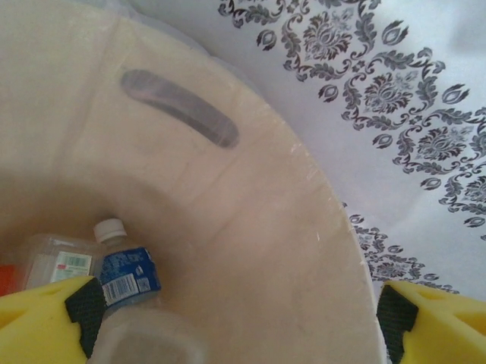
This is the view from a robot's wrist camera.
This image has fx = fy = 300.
(1) If you kept only the pixel columns with index below width / 2, would the white-capped bottle at (125,277) still be visible?
Solution: yes
(2) If the gripper and the white-capped bottle at (125,277) were listed in the camera's left-to-right order, would the white-capped bottle at (125,277) come first?
Solution: yes
